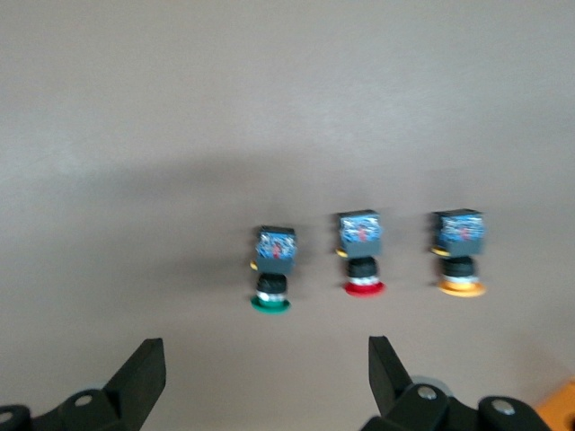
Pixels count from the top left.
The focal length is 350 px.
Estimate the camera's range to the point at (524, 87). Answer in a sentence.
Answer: The point at (524, 87) sits 31 cm from the camera.
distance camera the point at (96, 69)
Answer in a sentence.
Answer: The point at (96, 69) appears at a camera distance of 30 cm.
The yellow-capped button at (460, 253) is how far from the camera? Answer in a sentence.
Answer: The yellow-capped button at (460, 253) appears at a camera distance of 31 cm.
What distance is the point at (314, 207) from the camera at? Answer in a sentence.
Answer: The point at (314, 207) appears at a camera distance of 33 cm.
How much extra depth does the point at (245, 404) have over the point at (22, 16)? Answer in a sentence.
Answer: Compared with the point at (22, 16), the point at (245, 404) is farther from the lens by 8 cm.
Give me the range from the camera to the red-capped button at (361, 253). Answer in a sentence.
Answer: In this image, the depth of the red-capped button at (361, 253) is roughly 31 cm.
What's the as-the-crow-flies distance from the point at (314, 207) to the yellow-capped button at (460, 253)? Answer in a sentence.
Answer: Between the point at (314, 207) and the yellow-capped button at (460, 253), the distance is 14 cm.
